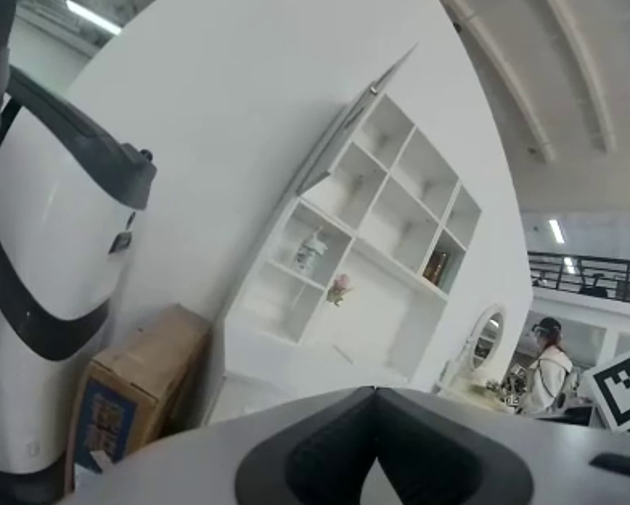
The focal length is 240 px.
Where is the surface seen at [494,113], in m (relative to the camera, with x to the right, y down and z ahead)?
(3.697, -3.174, 3.979)

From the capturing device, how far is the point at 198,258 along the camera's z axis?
39.09 inches

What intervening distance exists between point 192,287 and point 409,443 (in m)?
1.063

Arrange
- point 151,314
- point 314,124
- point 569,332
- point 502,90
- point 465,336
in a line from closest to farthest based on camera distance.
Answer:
point 151,314 < point 314,124 < point 465,336 < point 569,332 < point 502,90

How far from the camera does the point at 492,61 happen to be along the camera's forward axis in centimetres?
317.4

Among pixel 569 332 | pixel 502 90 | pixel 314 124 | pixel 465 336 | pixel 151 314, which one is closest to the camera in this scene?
pixel 151 314

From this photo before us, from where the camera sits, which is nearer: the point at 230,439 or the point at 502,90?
the point at 230,439

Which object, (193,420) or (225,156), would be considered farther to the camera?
(225,156)

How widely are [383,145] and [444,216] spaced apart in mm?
515

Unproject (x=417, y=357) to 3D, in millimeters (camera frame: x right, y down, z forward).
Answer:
(542, 585, 1176)

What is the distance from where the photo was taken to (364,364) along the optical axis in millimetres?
1120

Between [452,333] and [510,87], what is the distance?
509.0 centimetres

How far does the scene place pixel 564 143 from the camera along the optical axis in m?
3.377

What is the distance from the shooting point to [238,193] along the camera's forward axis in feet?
3.406

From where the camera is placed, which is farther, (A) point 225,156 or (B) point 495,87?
(B) point 495,87

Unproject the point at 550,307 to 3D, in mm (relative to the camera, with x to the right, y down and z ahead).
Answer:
(4051, 949, 2910)

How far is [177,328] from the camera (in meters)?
0.743

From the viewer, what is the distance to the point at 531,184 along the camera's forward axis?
413.7cm

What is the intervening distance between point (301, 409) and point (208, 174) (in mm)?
1078

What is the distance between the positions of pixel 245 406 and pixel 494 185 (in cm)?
222.6

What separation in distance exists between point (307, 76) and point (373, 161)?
0.586m

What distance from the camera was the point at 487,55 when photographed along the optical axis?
3167 millimetres

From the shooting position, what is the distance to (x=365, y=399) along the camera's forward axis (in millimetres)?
90
